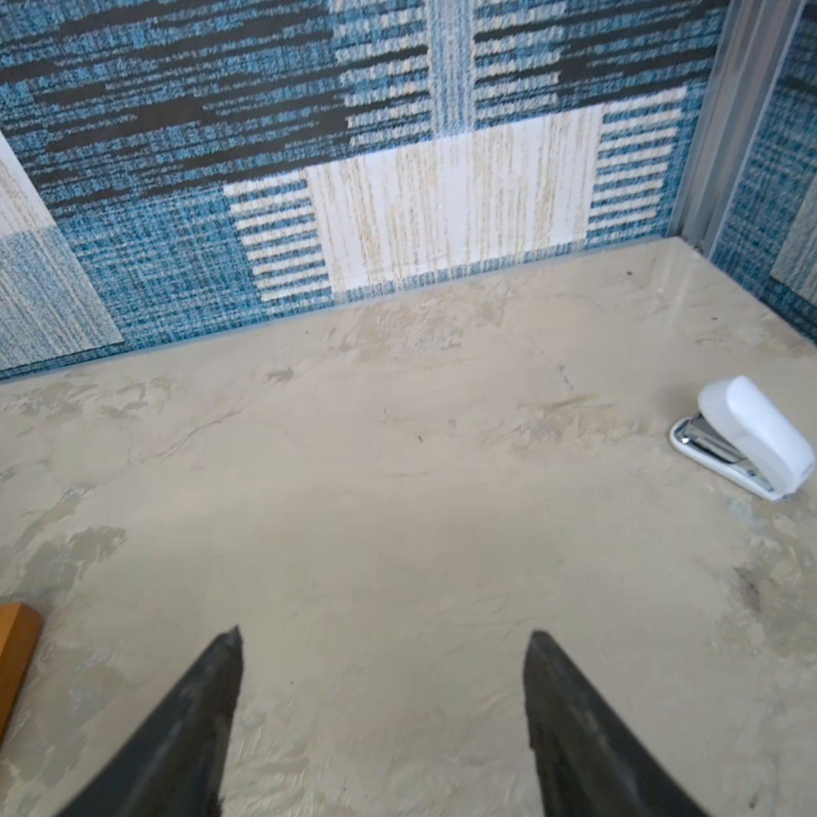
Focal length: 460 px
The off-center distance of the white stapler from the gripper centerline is nineteen centimetres to the right.
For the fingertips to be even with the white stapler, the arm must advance fourteen centimetres.
